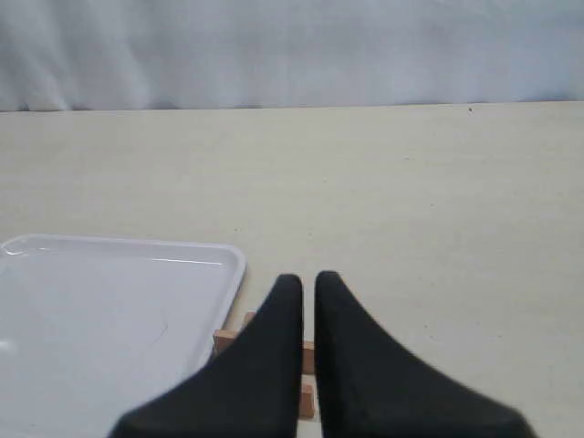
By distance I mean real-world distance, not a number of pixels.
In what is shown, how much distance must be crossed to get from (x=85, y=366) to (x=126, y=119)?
17.83 inches

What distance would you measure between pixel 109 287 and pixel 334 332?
35.4cm

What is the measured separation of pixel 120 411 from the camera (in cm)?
29.6

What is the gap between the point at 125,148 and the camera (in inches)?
24.22

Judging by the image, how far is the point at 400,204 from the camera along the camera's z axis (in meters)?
0.46

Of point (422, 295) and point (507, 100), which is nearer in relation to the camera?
point (422, 295)

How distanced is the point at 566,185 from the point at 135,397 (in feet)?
1.45

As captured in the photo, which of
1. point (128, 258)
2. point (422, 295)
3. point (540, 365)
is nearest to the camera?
point (540, 365)

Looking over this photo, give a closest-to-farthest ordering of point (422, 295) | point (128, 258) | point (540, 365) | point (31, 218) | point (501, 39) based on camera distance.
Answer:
point (540, 365)
point (422, 295)
point (128, 258)
point (31, 218)
point (501, 39)

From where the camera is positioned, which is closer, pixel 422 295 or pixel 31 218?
pixel 422 295

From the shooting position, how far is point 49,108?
2.455ft

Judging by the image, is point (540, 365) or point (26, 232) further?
point (26, 232)

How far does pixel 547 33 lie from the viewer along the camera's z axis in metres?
0.57

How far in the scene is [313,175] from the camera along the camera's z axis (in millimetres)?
520

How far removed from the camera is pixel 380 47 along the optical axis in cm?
60.7

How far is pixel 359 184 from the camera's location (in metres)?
0.50

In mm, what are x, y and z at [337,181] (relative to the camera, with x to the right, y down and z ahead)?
(52, -22, 507)

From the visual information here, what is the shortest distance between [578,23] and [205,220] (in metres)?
0.51

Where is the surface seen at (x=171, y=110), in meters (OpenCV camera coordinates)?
(-0.189, -0.142, 0.712)

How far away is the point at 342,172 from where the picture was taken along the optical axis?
520 millimetres

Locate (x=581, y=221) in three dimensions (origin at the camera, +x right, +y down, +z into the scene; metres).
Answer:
(0.267, 0.019, 0.417)

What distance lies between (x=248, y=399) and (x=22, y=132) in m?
0.76

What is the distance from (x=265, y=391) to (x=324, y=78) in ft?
2.02
